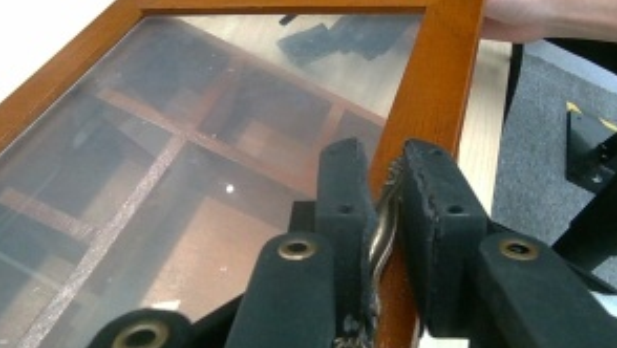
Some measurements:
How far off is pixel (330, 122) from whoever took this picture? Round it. About 19 centimetres
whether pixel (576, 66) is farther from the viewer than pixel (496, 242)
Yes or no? Yes
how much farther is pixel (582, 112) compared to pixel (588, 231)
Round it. About 101 centimetres
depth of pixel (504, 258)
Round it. About 7 centimetres
